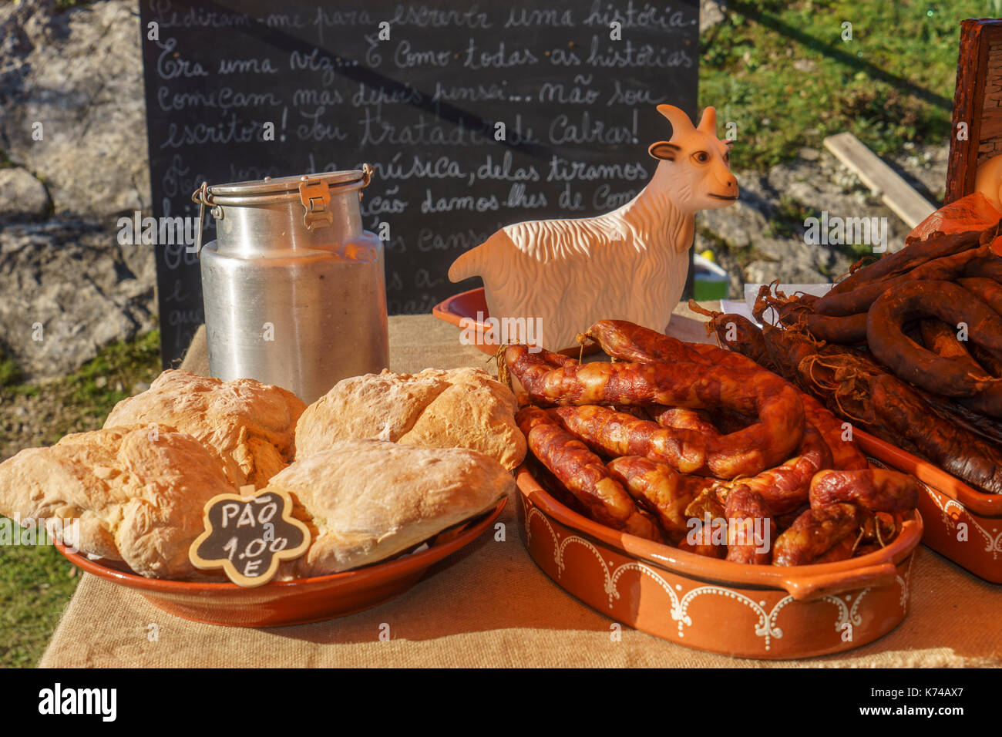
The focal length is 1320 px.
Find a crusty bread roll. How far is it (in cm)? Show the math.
Pixel: (383, 499)
Endpoints: (299, 519), (507, 472)
Apparent size = √((507 - 299)² + (519 - 472)²) = 213 px
Real size ≈ 15.8 cm
Distance = focal length · real size / apparent size = 1320 · 15.8 / 213 = 97.9 cm
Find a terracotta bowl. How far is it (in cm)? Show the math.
Pixel: (293, 592)
Endpoints: (80, 567), (497, 516)
Apparent size = √((497 - 80)² + (567 - 516)²) = 420 px
Real size ≈ 31.4 cm
Distance = focal length · real size / apparent size = 1320 · 31.4 / 420 = 98.7 cm
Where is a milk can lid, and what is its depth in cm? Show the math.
Pixel: (289, 183)
Endpoints: (209, 192), (371, 173)
Apparent size = √((371 - 209)² + (192 - 173)²) = 163 px
Real size ≈ 15.4 cm
Distance = focal length · real size / apparent size = 1320 · 15.4 / 163 = 124.7 cm
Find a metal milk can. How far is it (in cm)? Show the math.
Pixel: (294, 283)
Endpoints: (276, 179), (311, 401)
Apparent size = √((311 - 276)² + (401 - 179)²) = 225 px
Real size ≈ 21.7 cm
Distance = focal length · real size / apparent size = 1320 · 21.7 / 225 = 127.3 cm
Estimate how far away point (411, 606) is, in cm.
104.8
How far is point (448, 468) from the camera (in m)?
0.991
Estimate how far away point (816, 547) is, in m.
0.974
